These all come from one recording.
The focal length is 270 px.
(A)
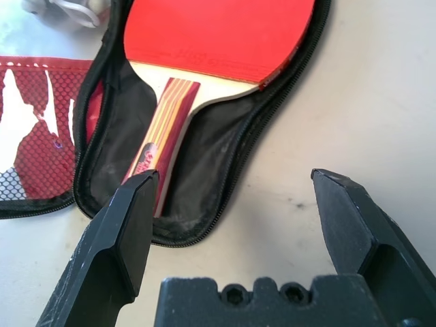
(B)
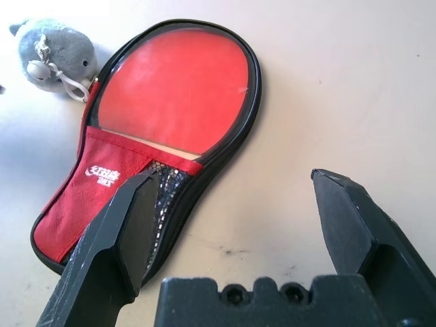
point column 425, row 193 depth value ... 0.223 meters
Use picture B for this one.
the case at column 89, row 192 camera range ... 0.249 meters
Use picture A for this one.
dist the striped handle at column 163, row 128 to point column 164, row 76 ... 0.046 meters
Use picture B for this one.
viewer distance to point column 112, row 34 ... 0.367 meters
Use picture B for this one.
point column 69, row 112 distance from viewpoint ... 0.319 meters
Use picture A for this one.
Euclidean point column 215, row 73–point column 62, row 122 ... 0.132 meters
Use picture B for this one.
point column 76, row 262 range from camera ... 0.071 meters
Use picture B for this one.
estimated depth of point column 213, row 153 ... 0.245 meters
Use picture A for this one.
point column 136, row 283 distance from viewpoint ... 0.090 meters
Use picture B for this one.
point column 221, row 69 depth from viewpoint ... 0.289 meters
